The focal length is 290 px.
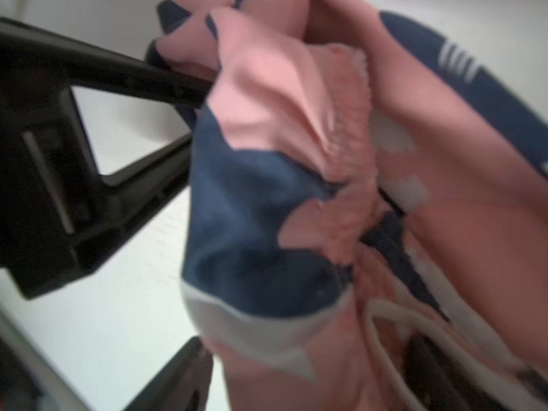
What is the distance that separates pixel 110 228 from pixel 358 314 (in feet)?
0.255

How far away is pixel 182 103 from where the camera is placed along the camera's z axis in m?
0.116

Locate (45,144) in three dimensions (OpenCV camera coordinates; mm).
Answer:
(-58, -15, 81)

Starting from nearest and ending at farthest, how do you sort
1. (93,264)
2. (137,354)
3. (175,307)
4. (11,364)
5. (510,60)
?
(510,60) → (93,264) → (175,307) → (137,354) → (11,364)

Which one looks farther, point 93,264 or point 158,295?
point 158,295

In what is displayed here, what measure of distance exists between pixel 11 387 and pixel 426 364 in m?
0.384

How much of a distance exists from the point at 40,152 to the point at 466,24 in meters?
0.113

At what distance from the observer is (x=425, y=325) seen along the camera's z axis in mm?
83

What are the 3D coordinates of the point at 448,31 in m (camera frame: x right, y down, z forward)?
(0.047, -0.043, 0.070)

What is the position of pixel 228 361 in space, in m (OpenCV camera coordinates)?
(-0.010, 0.034, 0.073)

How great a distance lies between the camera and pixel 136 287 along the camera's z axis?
201 mm

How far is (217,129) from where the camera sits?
0.078 m

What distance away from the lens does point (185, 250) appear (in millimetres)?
82

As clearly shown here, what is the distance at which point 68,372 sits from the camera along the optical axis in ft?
0.901

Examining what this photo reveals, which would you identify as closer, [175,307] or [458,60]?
[458,60]

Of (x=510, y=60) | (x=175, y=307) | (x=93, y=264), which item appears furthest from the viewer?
(x=175, y=307)

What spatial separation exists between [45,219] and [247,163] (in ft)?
0.179

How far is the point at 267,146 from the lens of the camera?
73mm

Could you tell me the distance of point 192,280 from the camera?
0.250ft

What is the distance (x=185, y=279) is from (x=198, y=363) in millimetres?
31

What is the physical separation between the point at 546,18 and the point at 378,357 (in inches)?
3.52

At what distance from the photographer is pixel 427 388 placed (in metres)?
0.078

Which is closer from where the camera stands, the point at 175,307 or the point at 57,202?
the point at 57,202
